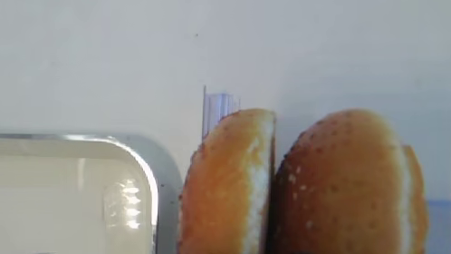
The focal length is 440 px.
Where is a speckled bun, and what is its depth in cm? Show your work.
Position in the image: (347, 208)
Opposite edges: (278, 209), (427, 222)
Apparent size = √((427 - 278)² + (222 - 209)²) = 150 px
Actual size ≈ 4.3 cm
Distance = focal length · actual size / apparent size = 440 · 4.3 / 150 = 12.6 cm
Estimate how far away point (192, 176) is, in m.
0.14
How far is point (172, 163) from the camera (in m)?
0.23
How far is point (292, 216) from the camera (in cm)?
14.0
